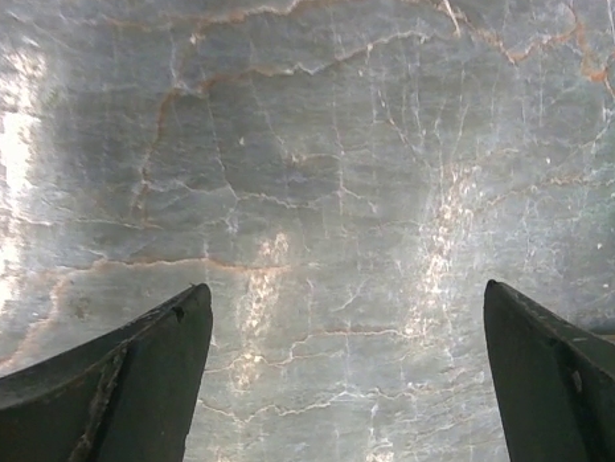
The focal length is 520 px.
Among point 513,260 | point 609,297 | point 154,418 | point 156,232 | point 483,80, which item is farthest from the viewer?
point 609,297

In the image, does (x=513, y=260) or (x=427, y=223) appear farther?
(x=513, y=260)

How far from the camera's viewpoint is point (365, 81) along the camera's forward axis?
19.6 centimetres

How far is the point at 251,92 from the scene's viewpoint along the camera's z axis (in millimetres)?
184

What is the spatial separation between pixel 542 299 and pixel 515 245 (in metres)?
0.039

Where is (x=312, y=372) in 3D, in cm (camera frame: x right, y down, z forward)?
(0.3, 6.1, 22.5)

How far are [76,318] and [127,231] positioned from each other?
0.036 metres

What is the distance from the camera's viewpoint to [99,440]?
8.8 centimetres

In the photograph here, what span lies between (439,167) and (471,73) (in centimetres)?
4.0

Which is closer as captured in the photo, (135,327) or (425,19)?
(135,327)

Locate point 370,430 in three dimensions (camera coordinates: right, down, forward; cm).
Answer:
(3.0, 9.5, 24.5)

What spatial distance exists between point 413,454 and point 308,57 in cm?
19.7

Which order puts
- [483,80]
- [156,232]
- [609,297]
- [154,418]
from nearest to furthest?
[154,418], [156,232], [483,80], [609,297]

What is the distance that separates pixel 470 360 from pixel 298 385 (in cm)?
8.9

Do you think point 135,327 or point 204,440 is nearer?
point 135,327

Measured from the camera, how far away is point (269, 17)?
7.05 inches

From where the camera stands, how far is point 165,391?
0.378ft

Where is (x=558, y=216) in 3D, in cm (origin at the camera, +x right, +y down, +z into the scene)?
(12.3, -0.7, 24.4)

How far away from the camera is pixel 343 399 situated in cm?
23.4

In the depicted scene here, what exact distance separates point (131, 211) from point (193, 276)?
33 mm

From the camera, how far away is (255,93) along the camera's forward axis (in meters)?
0.185

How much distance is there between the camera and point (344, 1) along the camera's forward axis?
18.5 cm

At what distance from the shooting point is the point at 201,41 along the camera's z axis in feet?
0.575
